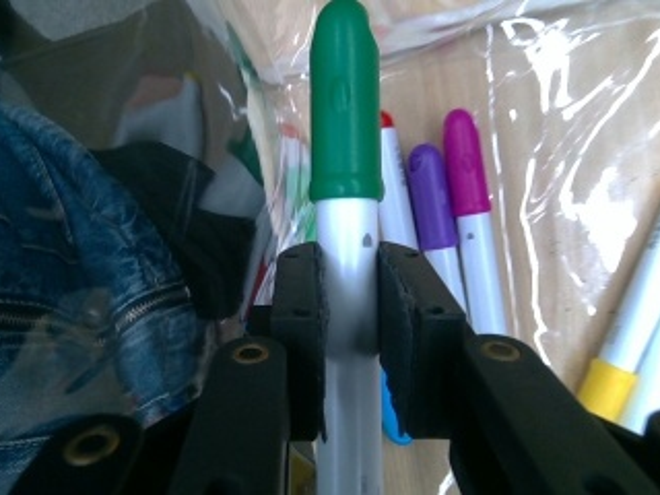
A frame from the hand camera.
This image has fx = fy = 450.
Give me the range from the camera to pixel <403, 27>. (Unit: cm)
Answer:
It's roughly 20.7cm from the lens.
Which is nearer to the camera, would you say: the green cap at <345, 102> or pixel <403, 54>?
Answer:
I'd say the green cap at <345, 102>.
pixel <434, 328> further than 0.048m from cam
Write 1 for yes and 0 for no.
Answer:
1
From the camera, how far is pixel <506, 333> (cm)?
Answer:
Roughly 20.6cm from the viewpoint.
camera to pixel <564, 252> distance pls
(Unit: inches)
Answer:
8.3in, roughly.
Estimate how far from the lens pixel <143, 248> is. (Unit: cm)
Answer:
Looks like 25.9cm.
